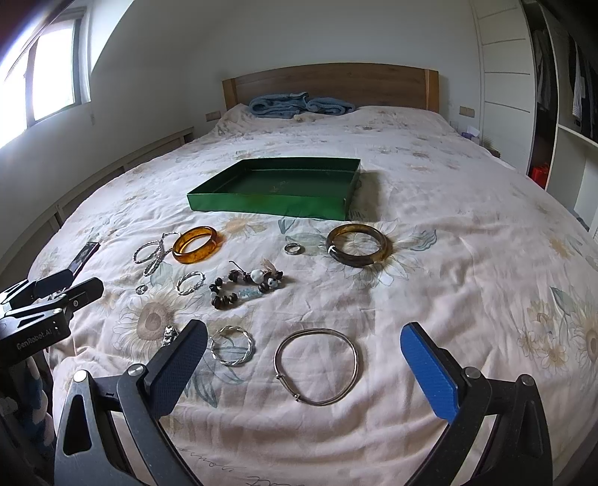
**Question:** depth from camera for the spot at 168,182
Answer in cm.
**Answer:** 60.6cm

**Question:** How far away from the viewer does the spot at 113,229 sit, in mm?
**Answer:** 415mm

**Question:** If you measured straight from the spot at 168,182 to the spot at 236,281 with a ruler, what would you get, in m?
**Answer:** 0.561m

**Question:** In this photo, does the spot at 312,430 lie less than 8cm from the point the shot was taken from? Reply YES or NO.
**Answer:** NO

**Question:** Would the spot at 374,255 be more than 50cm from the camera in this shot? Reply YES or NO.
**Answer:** NO

